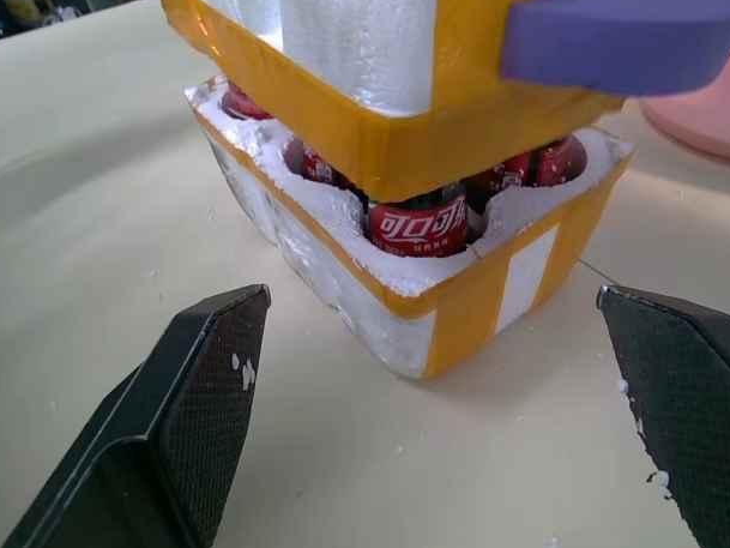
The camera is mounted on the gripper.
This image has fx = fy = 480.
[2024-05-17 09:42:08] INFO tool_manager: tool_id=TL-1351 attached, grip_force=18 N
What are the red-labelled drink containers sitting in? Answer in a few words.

a white foam box with yellow tape

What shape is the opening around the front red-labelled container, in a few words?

rounded, roughly circular

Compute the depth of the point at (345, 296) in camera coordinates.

25.9 centimeters

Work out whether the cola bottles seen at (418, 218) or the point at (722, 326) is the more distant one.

the cola bottles seen at (418, 218)

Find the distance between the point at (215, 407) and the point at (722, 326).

7.9 centimeters

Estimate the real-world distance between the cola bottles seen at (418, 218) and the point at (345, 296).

7.3 centimeters

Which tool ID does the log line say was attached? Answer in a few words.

TL-1351

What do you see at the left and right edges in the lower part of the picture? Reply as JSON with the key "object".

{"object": "black gripper fingers"}

